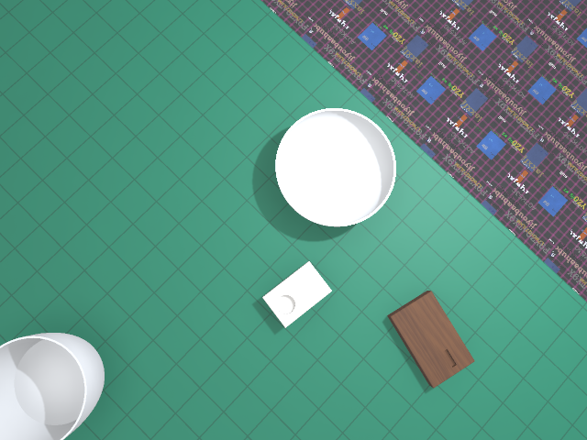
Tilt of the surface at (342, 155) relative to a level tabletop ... 0 degrees
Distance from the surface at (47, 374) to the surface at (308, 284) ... 282 mm
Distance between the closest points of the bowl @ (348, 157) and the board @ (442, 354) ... 102 mm
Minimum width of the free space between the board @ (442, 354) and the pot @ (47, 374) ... 296 mm
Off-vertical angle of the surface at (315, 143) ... 60 degrees
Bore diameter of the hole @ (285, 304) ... 20 mm
